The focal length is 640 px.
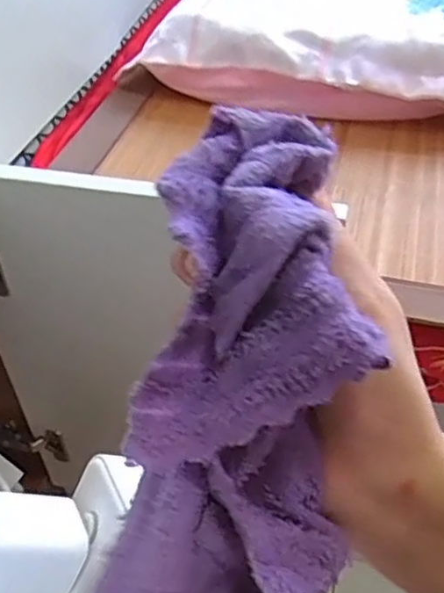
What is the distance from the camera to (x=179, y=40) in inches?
28.73

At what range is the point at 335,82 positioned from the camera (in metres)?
0.694

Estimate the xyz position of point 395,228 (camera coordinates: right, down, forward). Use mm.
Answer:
(161, -62, 596)

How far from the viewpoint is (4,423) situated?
756 mm

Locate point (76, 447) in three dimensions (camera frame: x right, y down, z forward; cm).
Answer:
(-16.8, 17.5, 73.7)

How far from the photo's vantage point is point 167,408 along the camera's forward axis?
200mm

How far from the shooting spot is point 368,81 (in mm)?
684

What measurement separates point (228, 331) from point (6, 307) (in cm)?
45.5

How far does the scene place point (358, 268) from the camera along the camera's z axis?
8.36 inches

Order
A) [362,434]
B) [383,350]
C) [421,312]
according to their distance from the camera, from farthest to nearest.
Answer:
[421,312], [362,434], [383,350]

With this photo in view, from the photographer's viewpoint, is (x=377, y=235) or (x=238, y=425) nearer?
(x=238, y=425)

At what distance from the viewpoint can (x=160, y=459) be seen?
19.1 centimetres

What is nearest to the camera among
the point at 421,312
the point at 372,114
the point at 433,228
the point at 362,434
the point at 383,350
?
the point at 383,350

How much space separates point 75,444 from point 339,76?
501mm

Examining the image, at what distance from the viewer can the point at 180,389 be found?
20.2 cm

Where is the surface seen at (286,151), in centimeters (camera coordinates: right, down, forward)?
(2.1, -4.6, 20.8)

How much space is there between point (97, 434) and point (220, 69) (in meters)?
0.427

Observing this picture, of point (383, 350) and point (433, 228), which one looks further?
point (433, 228)

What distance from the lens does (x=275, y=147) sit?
208 millimetres

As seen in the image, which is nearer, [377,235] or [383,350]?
[383,350]

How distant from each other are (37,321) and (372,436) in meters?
0.456

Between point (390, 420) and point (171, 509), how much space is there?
7.5 cm

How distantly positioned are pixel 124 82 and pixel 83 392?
0.366 m
